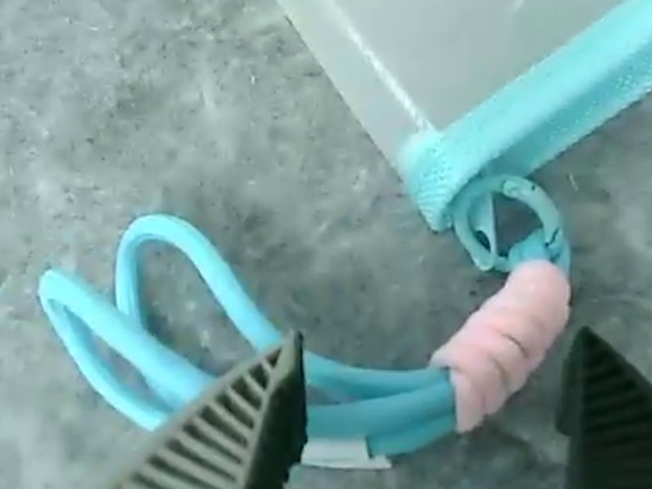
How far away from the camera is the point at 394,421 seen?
130 mm

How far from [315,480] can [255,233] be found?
0.185ft

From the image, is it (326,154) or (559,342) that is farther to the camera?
(326,154)

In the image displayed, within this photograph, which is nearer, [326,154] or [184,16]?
[326,154]

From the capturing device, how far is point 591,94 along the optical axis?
0.449 ft

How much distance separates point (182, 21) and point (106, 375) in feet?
0.299

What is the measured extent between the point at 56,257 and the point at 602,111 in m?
0.132

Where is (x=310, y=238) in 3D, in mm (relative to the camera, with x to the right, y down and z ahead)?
(-3, -1, 164)

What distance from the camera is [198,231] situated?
0.171 metres

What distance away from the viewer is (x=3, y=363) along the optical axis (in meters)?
0.175

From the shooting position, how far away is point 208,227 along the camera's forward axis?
17.1cm

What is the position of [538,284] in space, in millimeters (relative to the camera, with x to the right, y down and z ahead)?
(42, 8, 138)

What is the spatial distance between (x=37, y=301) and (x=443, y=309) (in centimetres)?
9.7

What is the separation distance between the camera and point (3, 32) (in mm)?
203

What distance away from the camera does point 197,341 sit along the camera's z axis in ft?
0.539

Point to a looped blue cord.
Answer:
(176, 331)

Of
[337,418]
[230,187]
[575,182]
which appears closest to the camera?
[337,418]

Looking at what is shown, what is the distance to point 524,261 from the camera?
0.144m
